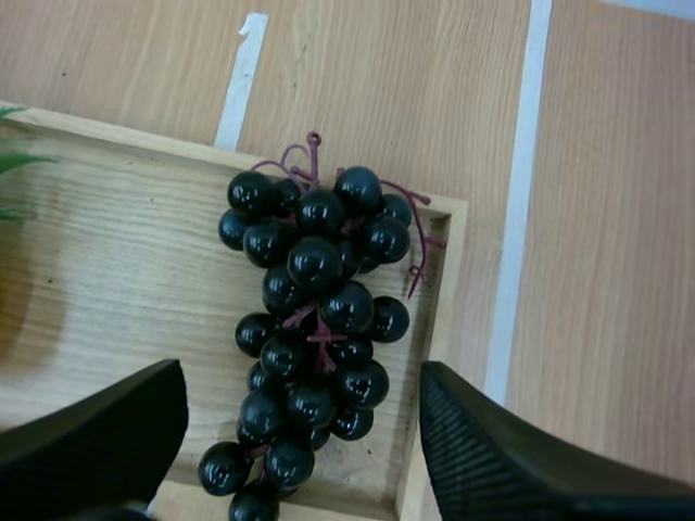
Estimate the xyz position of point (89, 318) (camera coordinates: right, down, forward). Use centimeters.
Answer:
(-12.7, 2.6, 20.3)

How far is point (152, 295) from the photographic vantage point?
0.207 metres

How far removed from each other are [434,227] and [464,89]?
3.42 inches

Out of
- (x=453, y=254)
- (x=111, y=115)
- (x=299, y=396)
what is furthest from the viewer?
(x=111, y=115)

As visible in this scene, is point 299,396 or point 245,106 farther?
point 245,106

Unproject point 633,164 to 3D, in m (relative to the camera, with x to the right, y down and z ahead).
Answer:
(0.164, -0.058, 0.241)

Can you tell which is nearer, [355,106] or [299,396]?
[299,396]

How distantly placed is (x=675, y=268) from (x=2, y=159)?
0.348 meters

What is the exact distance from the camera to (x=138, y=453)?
0.092 meters

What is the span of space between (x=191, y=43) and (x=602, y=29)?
0.242 meters

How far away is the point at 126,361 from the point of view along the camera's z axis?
0.202m

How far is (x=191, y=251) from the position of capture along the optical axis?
0.691 feet

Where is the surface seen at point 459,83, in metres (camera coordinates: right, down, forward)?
(0.063, -0.105, 0.241)

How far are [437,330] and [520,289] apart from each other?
61mm

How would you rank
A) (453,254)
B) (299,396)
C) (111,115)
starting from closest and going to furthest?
(299,396) → (453,254) → (111,115)

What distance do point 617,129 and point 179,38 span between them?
25.7 centimetres

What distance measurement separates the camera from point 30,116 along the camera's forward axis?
0.654 ft

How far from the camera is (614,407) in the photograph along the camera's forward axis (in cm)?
22.3

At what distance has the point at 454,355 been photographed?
220 mm

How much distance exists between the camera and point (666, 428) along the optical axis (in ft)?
0.731

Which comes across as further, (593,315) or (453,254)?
(593,315)

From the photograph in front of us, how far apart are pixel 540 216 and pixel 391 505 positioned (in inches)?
6.68

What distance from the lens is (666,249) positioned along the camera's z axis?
9.28 inches
